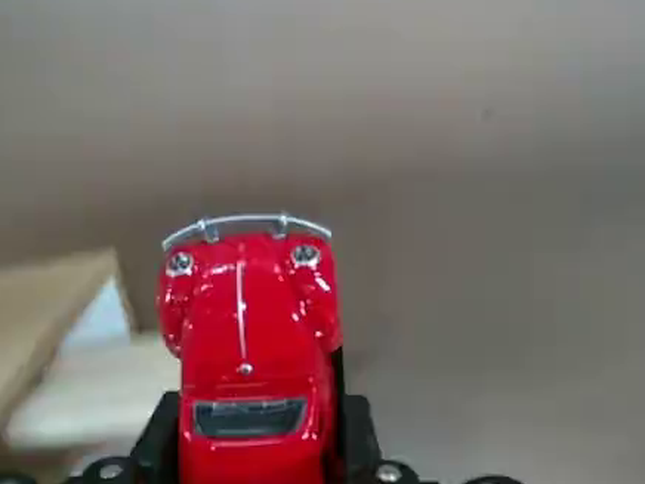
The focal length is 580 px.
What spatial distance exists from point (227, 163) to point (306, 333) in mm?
262

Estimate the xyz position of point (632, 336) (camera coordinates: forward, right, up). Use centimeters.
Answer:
(42.7, 22.6, -6.9)

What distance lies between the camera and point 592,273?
1.341 feet

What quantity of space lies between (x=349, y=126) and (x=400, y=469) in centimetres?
28.7

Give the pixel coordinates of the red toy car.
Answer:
(249,378)

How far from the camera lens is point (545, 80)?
0.364 meters

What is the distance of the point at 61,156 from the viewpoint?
1.208 feet

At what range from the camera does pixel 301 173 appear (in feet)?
1.241

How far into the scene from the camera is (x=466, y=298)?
16.23 inches

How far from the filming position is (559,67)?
1.186ft

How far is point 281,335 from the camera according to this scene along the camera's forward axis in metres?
0.128

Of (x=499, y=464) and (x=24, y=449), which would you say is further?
(x=499, y=464)

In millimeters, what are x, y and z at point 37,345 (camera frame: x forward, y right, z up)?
(258, -131, -48)

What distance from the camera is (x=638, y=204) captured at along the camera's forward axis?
0.393m

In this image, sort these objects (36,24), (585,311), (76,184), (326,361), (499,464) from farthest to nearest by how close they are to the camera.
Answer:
(499,464), (585,311), (76,184), (36,24), (326,361)

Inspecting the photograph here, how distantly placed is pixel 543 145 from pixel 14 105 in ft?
1.124

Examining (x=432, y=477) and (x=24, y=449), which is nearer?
(x=24, y=449)

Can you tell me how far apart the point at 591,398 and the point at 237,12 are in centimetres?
37.6
